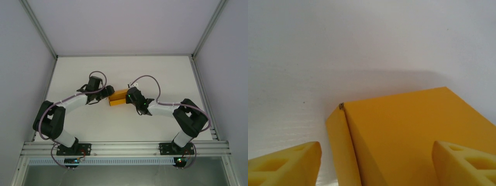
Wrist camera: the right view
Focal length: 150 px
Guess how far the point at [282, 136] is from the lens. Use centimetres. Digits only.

12.2

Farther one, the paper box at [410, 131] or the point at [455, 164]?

paper box at [410, 131]

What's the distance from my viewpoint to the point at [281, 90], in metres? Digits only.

0.120

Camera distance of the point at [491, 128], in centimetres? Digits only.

13.5

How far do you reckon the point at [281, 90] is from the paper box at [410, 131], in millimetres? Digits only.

104

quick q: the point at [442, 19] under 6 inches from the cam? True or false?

False

